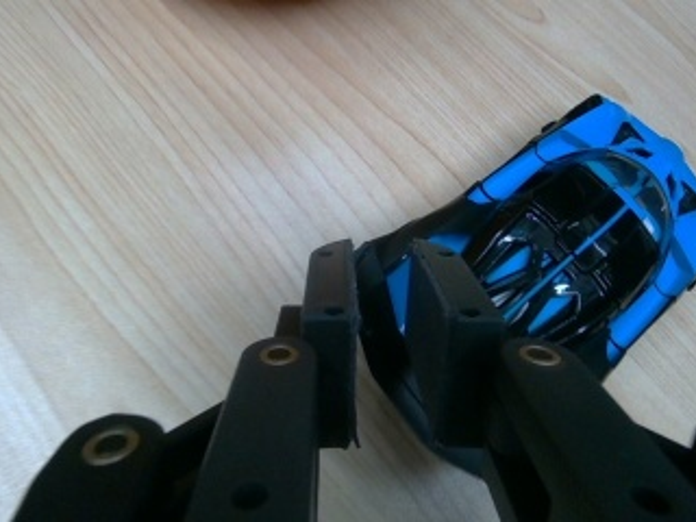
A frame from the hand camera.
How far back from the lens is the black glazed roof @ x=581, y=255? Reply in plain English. In this image, the depth of the black glazed roof @ x=581, y=255 is roughly 12.1 centimetres.
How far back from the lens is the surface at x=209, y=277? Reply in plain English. In this image, the depth of the surface at x=209, y=277 is roughly 13.5 centimetres.
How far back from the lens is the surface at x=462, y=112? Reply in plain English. In this image, the depth of the surface at x=462, y=112 is roughly 18.0 centimetres.
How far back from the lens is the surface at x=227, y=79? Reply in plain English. In this image, the depth of the surface at x=227, y=79 is roughly 16.1 centimetres.
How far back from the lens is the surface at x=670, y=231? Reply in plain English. In this image, the depth of the surface at x=670, y=231 is roughly 13.6 centimetres.
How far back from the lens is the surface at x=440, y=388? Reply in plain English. In this image, the depth of the surface at x=440, y=388 is roughly 7.8 centimetres.
